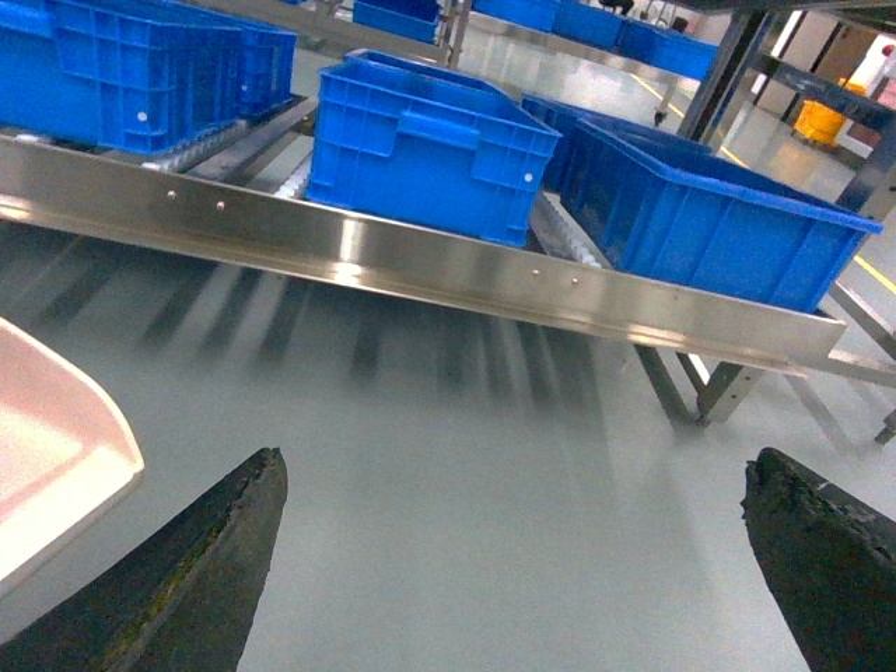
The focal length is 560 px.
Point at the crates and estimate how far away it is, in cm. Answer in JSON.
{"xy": [436, 147], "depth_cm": 70.6}
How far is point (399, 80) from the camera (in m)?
1.034
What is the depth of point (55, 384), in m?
0.215
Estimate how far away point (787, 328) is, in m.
0.869
